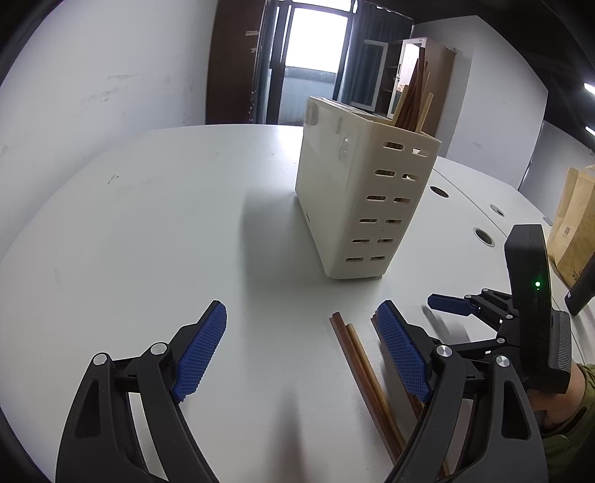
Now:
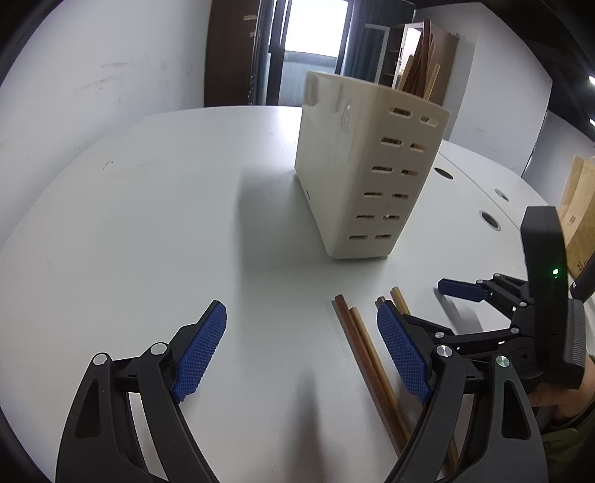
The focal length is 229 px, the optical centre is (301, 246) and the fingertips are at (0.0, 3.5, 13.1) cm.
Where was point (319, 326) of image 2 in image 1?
[317, 342]
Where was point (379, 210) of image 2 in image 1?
[373, 235]
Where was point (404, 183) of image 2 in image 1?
[397, 209]
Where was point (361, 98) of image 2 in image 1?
[358, 132]
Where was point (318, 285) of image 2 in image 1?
[316, 303]
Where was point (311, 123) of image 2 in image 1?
[311, 150]
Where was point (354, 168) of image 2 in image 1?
[351, 197]
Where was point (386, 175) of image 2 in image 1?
[380, 203]
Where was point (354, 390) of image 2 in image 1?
[350, 399]
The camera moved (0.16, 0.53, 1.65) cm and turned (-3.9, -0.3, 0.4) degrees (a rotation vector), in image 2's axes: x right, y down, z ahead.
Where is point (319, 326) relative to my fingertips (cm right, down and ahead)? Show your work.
Same point in image 1: (317, 342)
Lens distortion: small
Corrected for the turn = (317, 342) rotated by (3.9, 0.3, -0.4) degrees = (318, 324)
Parallax in y = 324 - 326 = -2 px, too small to triangulate
Depth ≈ 16.3 cm
Right of the camera ≈ 1.4 cm
Down from the camera ≈ 6.0 cm
From the fingertips = (right, down, depth) - fingertips = (1.4, 6.0, 16.3) - (0.0, 3.5, 13.1) = (1.4, 2.5, 3.2) cm
Between the fingers? no
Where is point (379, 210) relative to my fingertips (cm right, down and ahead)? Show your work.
Same point in image 1: (373, 235)
Lens distortion: small
Corrected for the turn = (373, 235) rotated by (3.9, 0.3, -0.4) degrees = (375, 219)
Parallax in y = 219 - 210 = 9 px, too small to triangulate
Depth ≈ 17.5 cm
Right of the camera ≈ 6.3 cm
Down from the camera ≈ -2.9 cm
From the fingertips = (right, down, depth) - fingertips = (6.3, -2.9, 17.5) - (0.0, 3.5, 13.1) = (6.3, -6.4, 4.4) cm
Between the fingers? no
